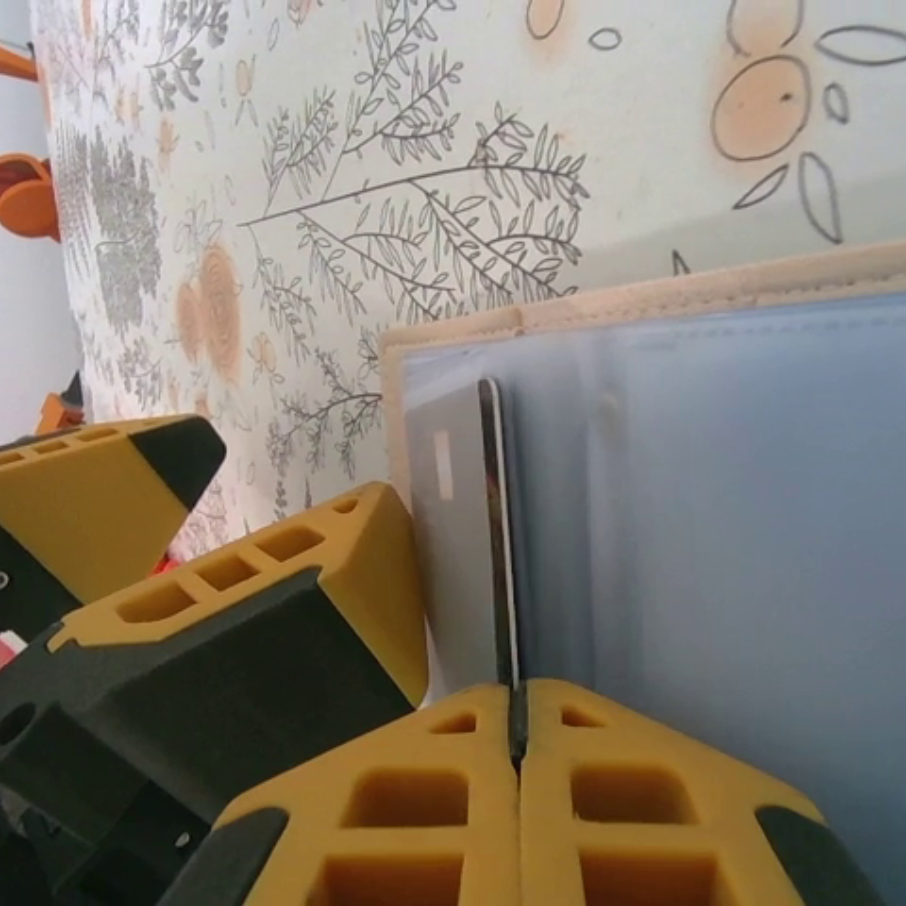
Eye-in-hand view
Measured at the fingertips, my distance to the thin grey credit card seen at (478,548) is 40mm.
